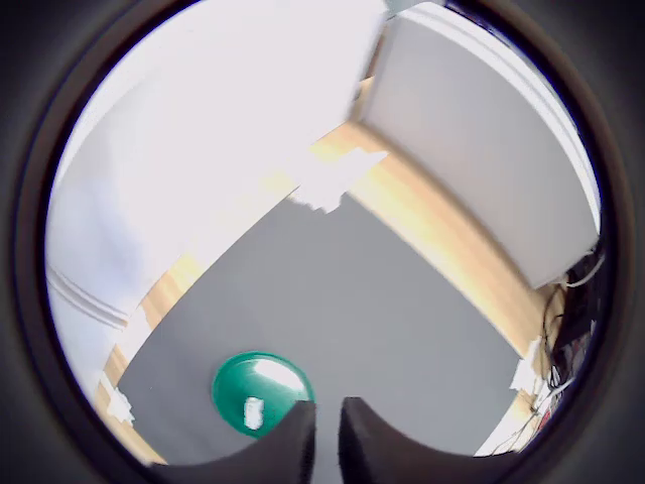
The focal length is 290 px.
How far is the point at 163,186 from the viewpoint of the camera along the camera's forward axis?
6.26 inches

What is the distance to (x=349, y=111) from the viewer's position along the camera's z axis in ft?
1.01

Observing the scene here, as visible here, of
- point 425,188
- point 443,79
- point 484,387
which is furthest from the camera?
point 425,188

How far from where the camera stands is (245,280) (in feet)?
0.79

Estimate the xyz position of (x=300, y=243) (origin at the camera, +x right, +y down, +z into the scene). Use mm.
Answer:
(-22, -6, 258)

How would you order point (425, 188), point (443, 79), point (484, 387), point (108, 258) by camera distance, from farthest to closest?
point (425, 188), point (484, 387), point (443, 79), point (108, 258)

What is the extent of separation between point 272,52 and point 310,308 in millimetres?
210

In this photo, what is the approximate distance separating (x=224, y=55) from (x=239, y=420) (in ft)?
0.89

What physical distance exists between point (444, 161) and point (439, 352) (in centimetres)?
20.5

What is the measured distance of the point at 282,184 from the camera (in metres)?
0.28

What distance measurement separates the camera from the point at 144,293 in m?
0.21

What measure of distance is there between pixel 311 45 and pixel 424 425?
0.35 meters

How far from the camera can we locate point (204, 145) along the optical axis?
0.17 m

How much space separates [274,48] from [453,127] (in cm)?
19.4

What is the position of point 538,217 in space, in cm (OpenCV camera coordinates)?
(23.4, -3.6, 20.9)

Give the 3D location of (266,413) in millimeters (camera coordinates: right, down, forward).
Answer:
(-49, 137, 193)

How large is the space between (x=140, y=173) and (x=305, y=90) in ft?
0.51

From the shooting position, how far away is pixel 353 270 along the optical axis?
25.5cm

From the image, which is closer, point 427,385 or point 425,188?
point 427,385

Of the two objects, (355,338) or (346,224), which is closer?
(355,338)

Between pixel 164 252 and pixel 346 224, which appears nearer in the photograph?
pixel 164 252

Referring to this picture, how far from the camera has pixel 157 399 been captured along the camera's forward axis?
0.576ft

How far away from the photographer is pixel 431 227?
284 mm
